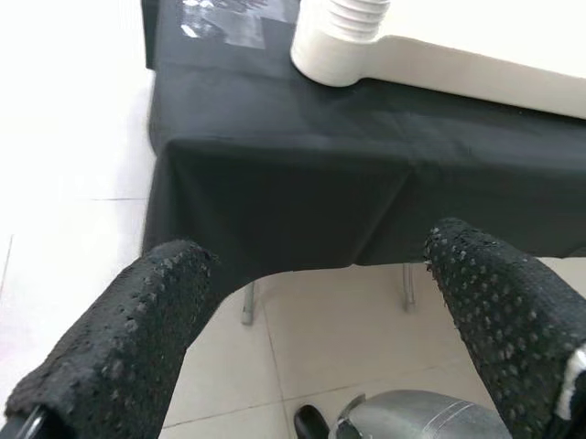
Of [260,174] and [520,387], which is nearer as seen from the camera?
[520,387]

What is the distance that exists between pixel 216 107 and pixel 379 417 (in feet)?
1.01

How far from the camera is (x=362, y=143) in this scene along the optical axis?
27.0 cm

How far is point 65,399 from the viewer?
0.167 ft

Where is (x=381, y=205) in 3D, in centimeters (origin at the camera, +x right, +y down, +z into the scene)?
(7.1, -1.3, 31.2)

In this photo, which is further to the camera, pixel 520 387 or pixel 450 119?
pixel 450 119

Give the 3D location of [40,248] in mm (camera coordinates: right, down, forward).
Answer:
(-535, 57, 775)

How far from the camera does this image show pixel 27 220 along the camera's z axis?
800 millimetres

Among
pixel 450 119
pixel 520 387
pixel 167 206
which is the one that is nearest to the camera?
pixel 520 387

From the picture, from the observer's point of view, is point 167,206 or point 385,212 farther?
point 385,212

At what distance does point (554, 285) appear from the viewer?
0.221 ft

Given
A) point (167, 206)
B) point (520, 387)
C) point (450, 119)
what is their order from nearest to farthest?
point (520, 387), point (167, 206), point (450, 119)

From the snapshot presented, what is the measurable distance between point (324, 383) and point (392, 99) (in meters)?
0.68

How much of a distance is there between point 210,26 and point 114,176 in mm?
734

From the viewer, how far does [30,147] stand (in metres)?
0.89

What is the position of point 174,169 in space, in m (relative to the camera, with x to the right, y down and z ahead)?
(-0.074, -0.031, 0.227)

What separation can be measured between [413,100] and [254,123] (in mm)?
150

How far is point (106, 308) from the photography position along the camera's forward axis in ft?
0.21

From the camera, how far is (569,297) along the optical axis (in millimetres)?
65

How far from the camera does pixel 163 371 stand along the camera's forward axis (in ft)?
0.23

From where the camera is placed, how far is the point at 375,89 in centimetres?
30.6

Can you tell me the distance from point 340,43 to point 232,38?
9.8 cm

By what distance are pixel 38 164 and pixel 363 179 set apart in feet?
2.94
